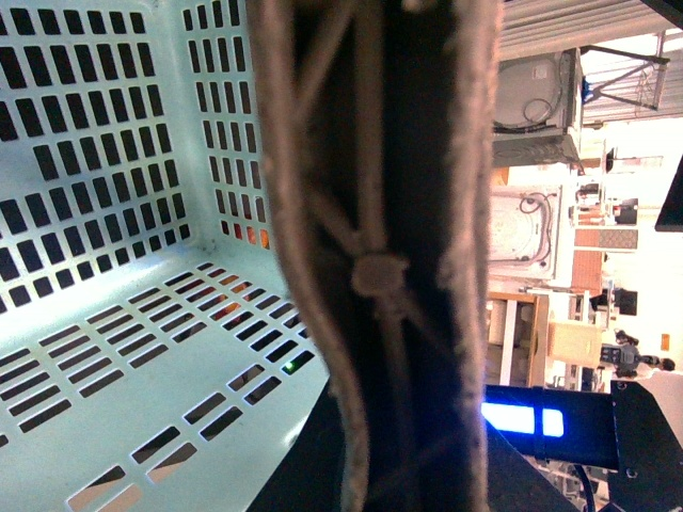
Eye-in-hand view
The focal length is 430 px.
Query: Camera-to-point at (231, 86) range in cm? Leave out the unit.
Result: 27.9
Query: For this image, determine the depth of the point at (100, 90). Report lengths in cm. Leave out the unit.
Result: 26.5
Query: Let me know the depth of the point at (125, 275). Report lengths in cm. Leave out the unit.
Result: 31.6
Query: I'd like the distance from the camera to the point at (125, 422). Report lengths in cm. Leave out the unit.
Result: 22.6
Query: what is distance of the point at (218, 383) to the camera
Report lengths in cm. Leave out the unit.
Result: 25.0
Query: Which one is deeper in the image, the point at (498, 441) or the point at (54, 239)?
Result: point at (54, 239)
